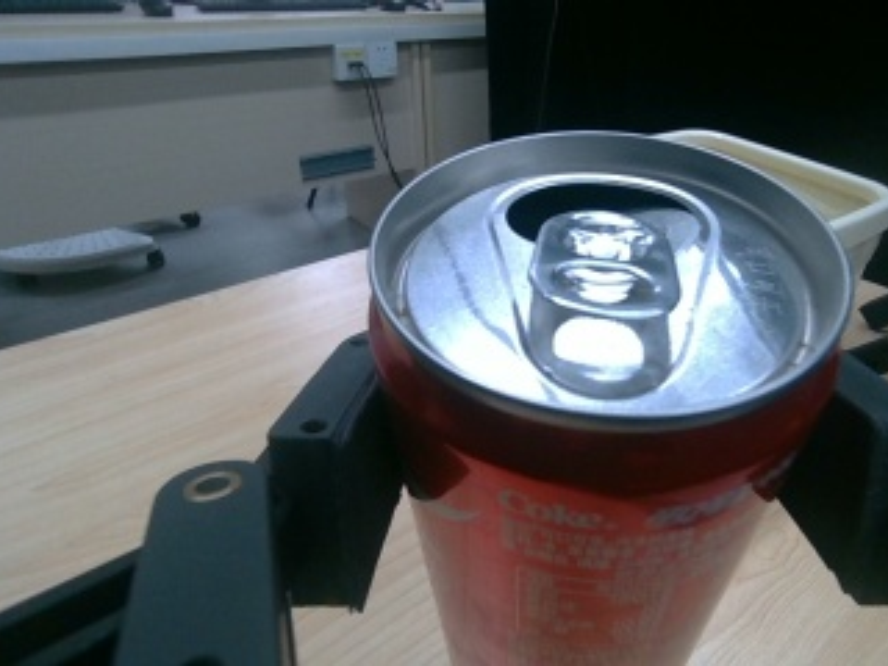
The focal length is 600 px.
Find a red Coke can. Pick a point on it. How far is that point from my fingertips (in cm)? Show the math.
Where the fingertips would meet: pixel (573, 367), depth ≈ 11.2 cm
Red Coke can: pixel (611, 278), depth ≈ 7.6 cm
Ahead = object depth - fingertip depth = 7.6 - 11.2 = -3.6 cm
Right of the fingertips ≈ 0.1 cm
Down from the fingertips ≈ -1.3 cm
Distance = sqrt(ahead^2 + right^2 + down^2) = sqrt((-3.6)^2 + 0.1^2 + (-1.3)^2) = 3.8 cm
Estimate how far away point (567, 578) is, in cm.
7.2
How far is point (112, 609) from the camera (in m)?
0.062
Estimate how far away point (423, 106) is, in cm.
170.8
